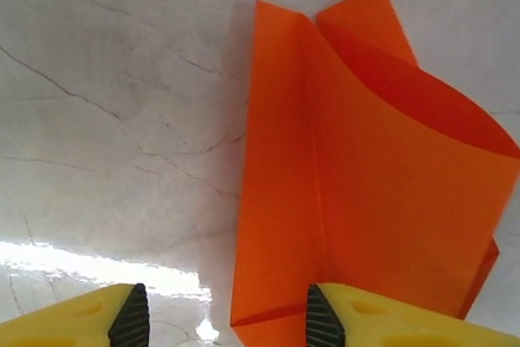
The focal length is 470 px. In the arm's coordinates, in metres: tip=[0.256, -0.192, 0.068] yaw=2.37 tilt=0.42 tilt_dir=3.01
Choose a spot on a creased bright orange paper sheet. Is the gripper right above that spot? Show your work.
Creased bright orange paper sheet: pixel (380, 178)
Where the gripper would land: (166, 214)
Gap right in the image ≈ 0.043 m
Gap up in the image ≈ 0.018 m
Image right, in the arm's axes = (cos(yaw), sin(yaw)) = (cos(2.37), sin(2.37)) = (-0.717, 0.697)
Image up, in the arm's axes = (-sin(yaw), cos(yaw)) = (-0.697, -0.717)
Move = gap right × image right + gap up × image up = 0.043 × (-0.717, 0.697) + 0.018 × (-0.697, -0.717) = (-0.043, 0.017) m
New position = tip + move = (0.256, -0.192) + (-0.043, 0.017) = (0.213, -0.175) m
Length of the move = √((-0.043)² + 0.017²) = 0.046 m
Lined up (within 0.02 m)? 0.046 ≥ 0.02, so no
